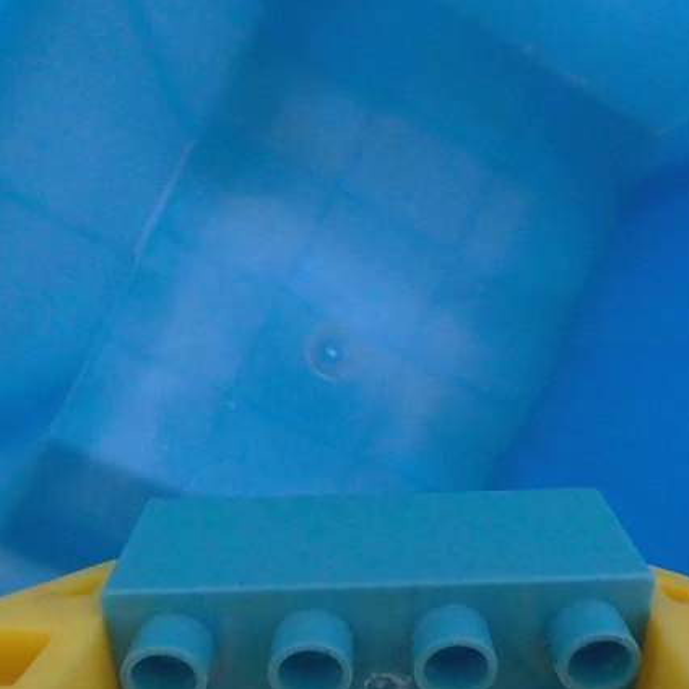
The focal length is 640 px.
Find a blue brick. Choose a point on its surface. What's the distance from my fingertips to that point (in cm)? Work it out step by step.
Where the fingertips would meet: at (379, 601), depth ≈ 9.3 cm
Blue brick: at (314, 600), depth ≈ 6.8 cm
Ahead = object depth − fingertip depth = 6.8 − 9.3 = -2.5 cm
Right of the fingertips ≈ -0.7 cm
Down from the fingertips ≈ -0.9 cm
Total distance = √(ahead² + right² + down²) = √((-2.5)² + (-0.7)² + (-0.9)²) = 2.7 cm
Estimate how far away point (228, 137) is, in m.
0.184
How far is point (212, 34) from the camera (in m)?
0.154
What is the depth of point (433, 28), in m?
0.191
